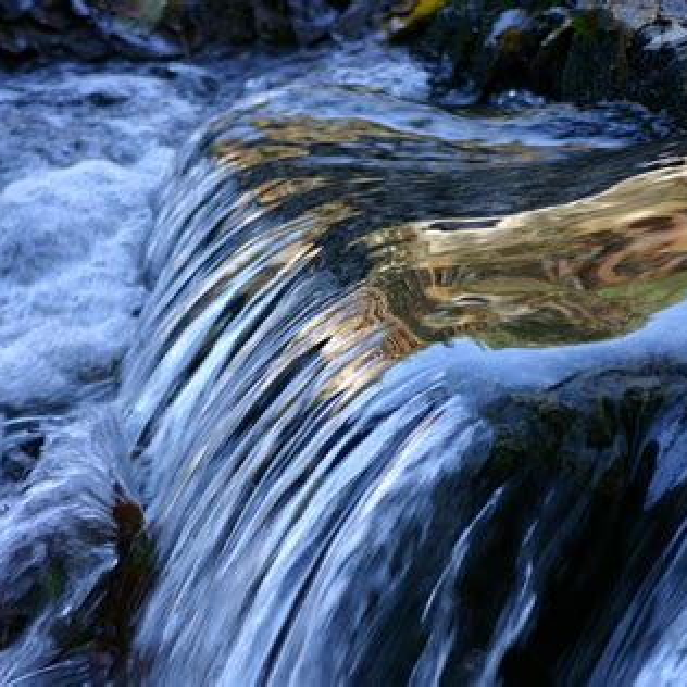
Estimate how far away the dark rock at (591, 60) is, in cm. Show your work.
Edge pixels: (607, 10), (587, 102)
Physical span ≈ 36.8 cm
Span in pixels = √((607 − 587)² + (102 − 10)²) = 94 px
Focal length ≈ 1310 px
Distance from the camera = focal length × physical span ÷ span in pixels = 1310 × 36.8 ÷ 94 = 512.9 cm
